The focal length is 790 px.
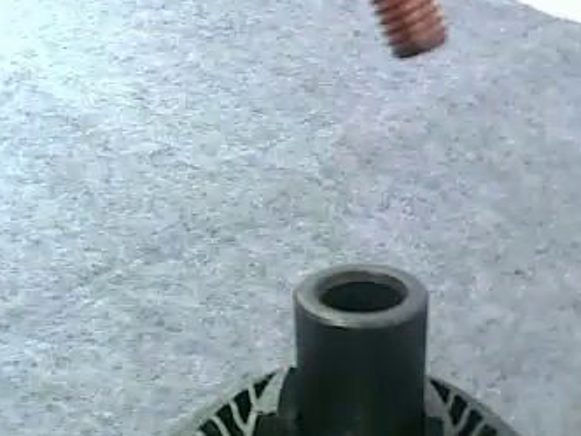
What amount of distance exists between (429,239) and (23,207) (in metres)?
0.18

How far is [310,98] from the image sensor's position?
443 mm

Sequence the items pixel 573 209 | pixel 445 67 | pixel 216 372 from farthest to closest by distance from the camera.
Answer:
1. pixel 445 67
2. pixel 573 209
3. pixel 216 372

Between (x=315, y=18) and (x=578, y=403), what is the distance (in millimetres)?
327

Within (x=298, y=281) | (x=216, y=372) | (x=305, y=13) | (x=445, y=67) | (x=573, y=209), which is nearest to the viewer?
(x=216, y=372)

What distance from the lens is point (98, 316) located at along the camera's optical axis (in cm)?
31.9

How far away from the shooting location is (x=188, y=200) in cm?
37.3

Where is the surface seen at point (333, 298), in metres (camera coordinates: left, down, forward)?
(-0.007, 0.013, 0.126)

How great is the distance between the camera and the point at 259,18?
522 mm

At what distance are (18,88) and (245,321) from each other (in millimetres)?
218

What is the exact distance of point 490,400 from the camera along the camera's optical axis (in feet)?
0.91

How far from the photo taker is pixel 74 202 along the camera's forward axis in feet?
1.23

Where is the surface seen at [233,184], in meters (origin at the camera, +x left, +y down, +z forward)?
(0.026, -0.016, 0.382)

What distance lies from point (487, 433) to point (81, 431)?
196 mm

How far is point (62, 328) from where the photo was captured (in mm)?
314

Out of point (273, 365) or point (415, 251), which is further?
point (415, 251)

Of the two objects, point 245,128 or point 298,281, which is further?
point 245,128

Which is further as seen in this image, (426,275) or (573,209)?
(573,209)

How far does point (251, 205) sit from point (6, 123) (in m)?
0.14

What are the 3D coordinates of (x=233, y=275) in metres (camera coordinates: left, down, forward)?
(0.023, 0.024, 0.335)

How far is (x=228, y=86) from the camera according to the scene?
0.46 meters

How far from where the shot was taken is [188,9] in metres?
0.53

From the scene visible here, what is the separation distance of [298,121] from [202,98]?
0.06 meters
